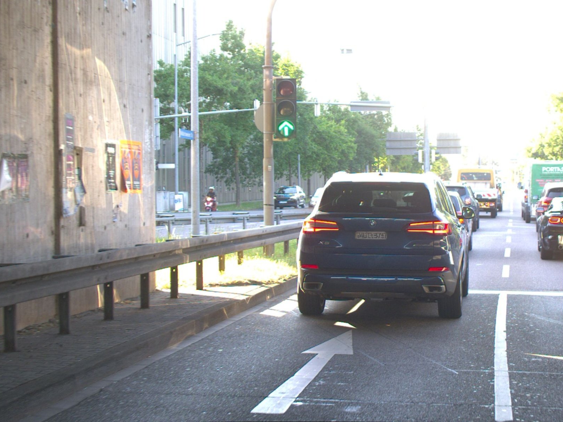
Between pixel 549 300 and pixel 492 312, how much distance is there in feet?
6.69

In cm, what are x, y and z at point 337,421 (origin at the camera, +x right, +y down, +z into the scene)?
(38, 142, 820)

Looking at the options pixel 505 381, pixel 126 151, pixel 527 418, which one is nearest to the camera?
pixel 527 418

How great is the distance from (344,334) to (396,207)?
1.59 meters

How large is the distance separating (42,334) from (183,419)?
3726mm

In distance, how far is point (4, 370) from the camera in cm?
925

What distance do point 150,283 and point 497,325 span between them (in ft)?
13.3

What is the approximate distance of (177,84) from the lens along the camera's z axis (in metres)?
70.4

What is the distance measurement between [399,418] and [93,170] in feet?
20.4

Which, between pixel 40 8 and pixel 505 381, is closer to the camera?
pixel 505 381

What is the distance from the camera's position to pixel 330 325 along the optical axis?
13.8m

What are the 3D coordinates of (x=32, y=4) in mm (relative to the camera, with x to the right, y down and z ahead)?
(-2434, -2012, 11802)

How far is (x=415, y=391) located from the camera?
9.44 meters

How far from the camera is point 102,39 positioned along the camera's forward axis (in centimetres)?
1391

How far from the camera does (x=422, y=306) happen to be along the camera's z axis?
13.9 metres

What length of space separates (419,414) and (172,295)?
787 cm

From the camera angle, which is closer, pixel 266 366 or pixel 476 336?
pixel 266 366

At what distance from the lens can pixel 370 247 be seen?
44.1 feet

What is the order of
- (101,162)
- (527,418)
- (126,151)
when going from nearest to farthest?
(527,418)
(101,162)
(126,151)

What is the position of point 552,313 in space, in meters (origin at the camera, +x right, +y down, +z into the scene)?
(3.49, 1.30, 15.47)

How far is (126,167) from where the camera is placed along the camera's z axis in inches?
582

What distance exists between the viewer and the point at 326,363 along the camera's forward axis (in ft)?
35.4

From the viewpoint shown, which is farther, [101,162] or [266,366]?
[101,162]
